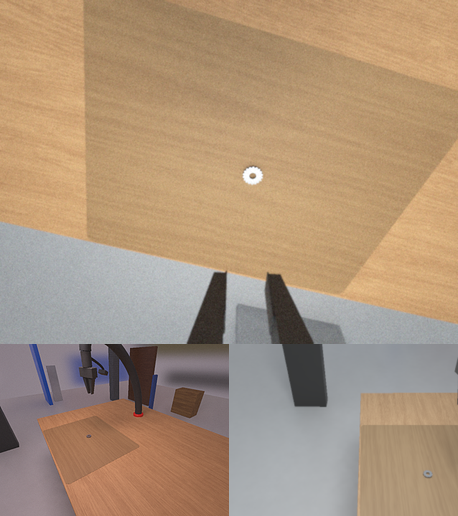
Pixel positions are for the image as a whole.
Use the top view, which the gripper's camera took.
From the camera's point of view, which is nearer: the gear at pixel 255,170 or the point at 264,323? the gear at pixel 255,170
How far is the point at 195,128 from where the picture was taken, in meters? roughly 0.377 m
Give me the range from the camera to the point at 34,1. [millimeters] roughly 309 mm
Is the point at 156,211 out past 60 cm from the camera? no
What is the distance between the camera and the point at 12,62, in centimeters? roughly 34.4 cm
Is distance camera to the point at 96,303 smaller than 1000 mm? no
